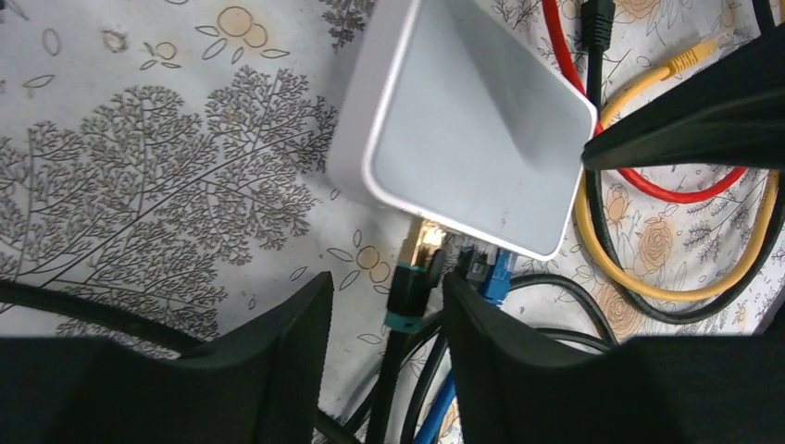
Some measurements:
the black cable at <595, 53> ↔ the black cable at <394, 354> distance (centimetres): 16.2
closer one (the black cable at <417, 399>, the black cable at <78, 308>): black cable at <78, 308>
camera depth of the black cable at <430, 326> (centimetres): 16.8
